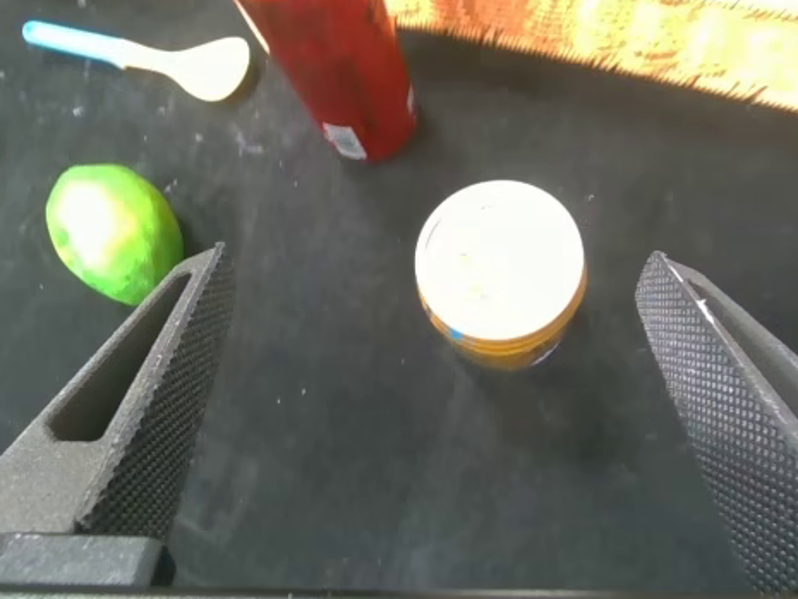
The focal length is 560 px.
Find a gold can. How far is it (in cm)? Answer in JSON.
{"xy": [501, 268], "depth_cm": 19.9}
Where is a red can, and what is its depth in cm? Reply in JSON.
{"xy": [325, 59], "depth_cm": 23.0}
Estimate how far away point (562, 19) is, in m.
0.279
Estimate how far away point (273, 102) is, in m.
0.345
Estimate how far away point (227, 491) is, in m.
0.296
